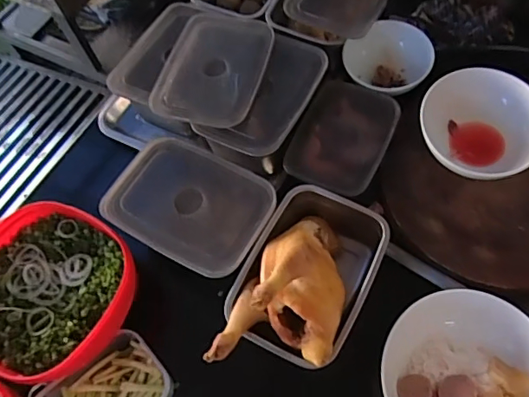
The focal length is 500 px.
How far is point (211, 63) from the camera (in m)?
0.757
